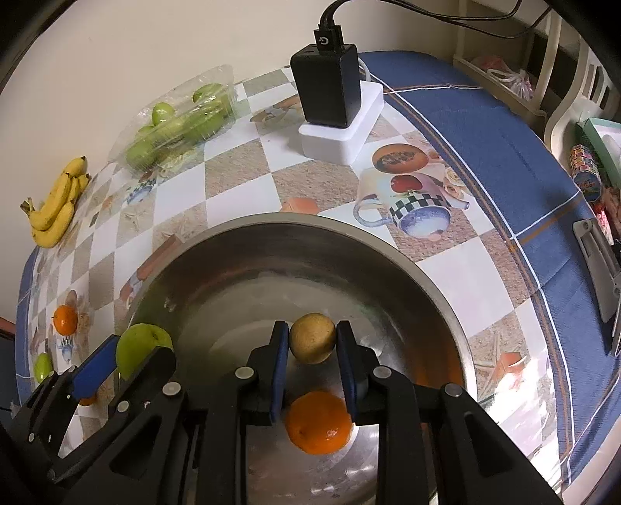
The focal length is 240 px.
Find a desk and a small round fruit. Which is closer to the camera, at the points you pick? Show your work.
Desk: pixel (241, 171), depth ≈ 20.5 cm
Small round fruit: pixel (313, 344), depth ≈ 11.1 cm
Depths: 11.1 < 20.5
Answer: small round fruit
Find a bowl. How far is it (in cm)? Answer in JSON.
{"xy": [401, 304], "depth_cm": 12.3}
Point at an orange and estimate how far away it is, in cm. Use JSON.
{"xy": [319, 424], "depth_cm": 9.5}
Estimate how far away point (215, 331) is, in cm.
15.2
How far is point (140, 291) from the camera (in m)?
0.140
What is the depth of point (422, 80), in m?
0.231
